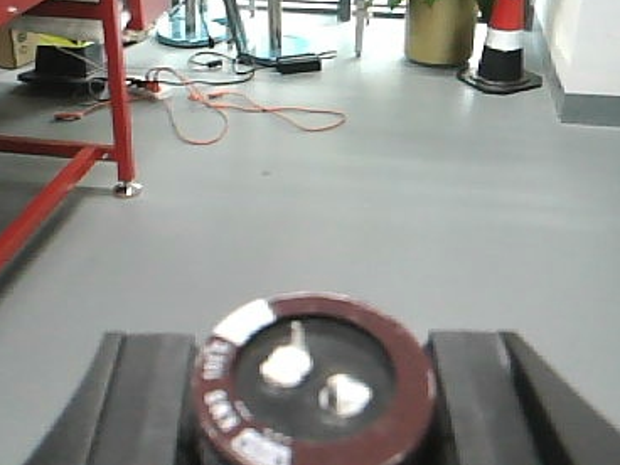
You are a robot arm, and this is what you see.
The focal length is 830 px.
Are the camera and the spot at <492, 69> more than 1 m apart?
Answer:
Yes.
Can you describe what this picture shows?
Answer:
A gripper holds a round object with a dark top and a reddish-brown rim above a grey floor, with a red metal frame, tangled cables, a gold planter and a traffic cone farther back.
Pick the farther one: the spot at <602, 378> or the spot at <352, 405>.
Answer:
spot at <602, 378>
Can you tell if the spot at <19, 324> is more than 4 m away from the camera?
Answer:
No.
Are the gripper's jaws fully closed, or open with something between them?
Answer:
Open, around a round object
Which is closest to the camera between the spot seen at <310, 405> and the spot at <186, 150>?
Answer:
spot seen at <310, 405>
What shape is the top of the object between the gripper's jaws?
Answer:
Round
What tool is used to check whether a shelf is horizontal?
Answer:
A spirit level
